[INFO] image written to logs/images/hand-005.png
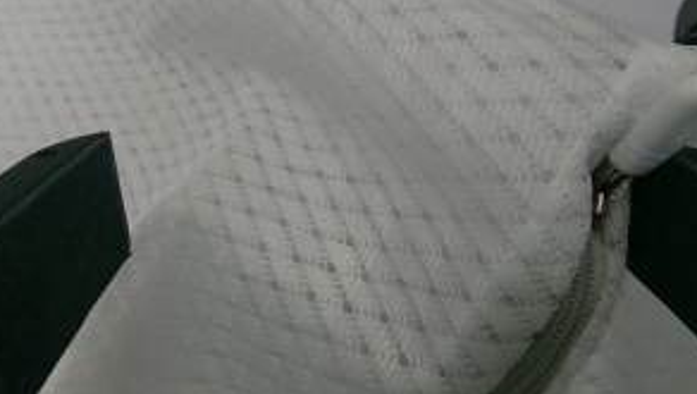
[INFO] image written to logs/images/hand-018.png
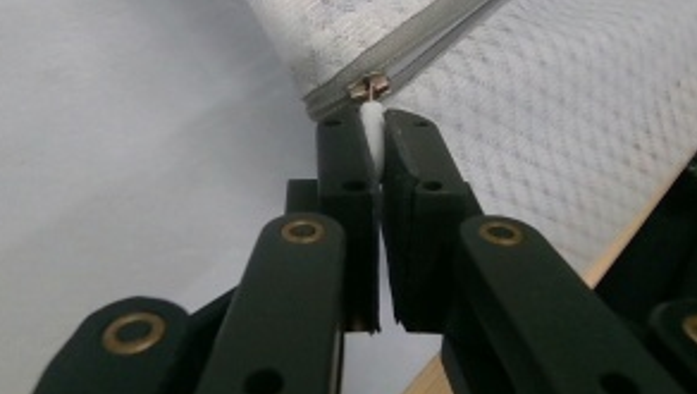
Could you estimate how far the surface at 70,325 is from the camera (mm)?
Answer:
about 121 millimetres
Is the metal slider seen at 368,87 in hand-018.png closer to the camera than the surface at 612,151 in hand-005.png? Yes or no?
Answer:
no
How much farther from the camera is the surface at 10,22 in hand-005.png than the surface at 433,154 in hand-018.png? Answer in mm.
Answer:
87 millimetres
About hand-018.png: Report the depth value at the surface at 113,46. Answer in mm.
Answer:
about 145 millimetres
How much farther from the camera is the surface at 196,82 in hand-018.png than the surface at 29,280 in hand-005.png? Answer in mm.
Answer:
84 millimetres
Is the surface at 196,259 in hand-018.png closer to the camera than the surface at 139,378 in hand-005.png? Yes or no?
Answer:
no
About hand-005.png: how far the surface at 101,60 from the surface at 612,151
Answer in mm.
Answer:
about 160 millimetres
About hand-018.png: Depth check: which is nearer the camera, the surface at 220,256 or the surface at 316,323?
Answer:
the surface at 316,323
